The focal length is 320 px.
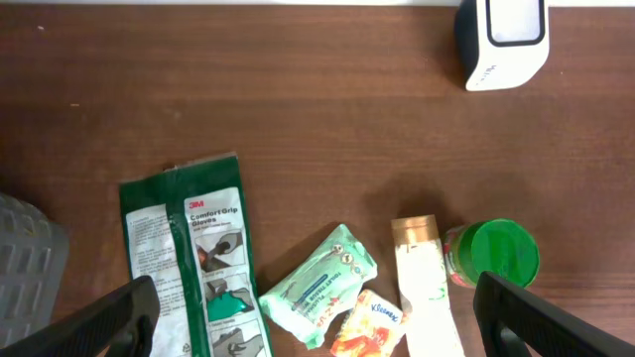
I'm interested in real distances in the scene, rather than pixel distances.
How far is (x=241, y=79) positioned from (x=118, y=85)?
0.16 metres

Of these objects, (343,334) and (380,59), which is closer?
(343,334)

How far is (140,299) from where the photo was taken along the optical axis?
0.281 ft

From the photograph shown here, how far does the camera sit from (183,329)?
1.071 ft

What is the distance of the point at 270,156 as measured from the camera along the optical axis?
39.7cm

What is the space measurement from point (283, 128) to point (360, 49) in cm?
16.1

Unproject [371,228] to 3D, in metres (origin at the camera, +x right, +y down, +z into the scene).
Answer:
(0.062, 0.058, 0.380)

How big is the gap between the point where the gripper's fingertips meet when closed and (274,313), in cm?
26.3

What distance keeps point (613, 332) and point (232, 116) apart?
51.5 centimetres

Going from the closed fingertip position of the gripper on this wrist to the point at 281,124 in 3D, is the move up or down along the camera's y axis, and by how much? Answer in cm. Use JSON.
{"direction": "up", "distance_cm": 10.3}

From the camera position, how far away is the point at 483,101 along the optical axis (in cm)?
43.5

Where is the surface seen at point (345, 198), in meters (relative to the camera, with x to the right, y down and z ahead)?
(0.032, 0.024, 0.388)

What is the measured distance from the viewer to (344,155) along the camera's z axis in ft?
1.32

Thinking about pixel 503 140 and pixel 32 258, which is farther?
pixel 503 140

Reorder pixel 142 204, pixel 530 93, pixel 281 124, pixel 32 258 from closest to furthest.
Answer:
pixel 32 258 → pixel 142 204 → pixel 281 124 → pixel 530 93

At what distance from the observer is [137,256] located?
1.143 ft

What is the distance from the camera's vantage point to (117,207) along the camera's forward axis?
0.37 m

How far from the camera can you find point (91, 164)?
38.2 cm

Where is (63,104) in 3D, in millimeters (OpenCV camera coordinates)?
(-320, -94, 400)

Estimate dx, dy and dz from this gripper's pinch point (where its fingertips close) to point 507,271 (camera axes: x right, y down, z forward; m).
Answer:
(0.174, 0.051, 0.198)

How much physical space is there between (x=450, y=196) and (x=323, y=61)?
0.798 ft

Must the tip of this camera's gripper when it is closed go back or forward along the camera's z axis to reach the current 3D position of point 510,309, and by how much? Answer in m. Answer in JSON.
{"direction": "back", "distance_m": 0.017}

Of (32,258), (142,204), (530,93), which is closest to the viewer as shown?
(32,258)

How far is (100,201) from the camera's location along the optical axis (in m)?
0.37

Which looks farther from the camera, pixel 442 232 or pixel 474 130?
pixel 474 130

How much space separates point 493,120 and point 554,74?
0.12 meters

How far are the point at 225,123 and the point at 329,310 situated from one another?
25.4 centimetres
